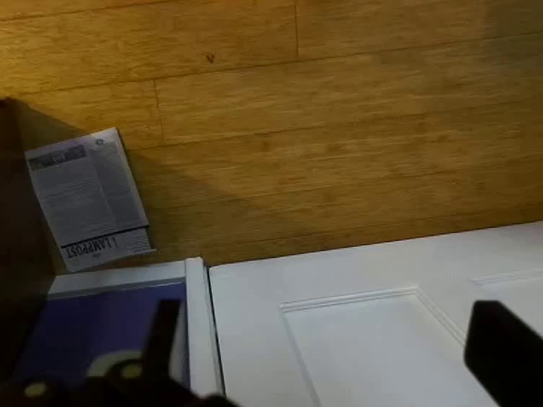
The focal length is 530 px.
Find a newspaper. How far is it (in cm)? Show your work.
Position in the image: (90, 202)
Edges: (69, 138), (109, 262)
Size in pixels = √((109 - 69)² + (262 - 138)²) = 130 px
True size ≈ 27.9 cm
Depth = focal length × true size / size in pixels = 530 × 27.9 / 130 = 113.7 cm
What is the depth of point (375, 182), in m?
1.181
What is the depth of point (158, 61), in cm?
103.4
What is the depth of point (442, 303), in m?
0.970
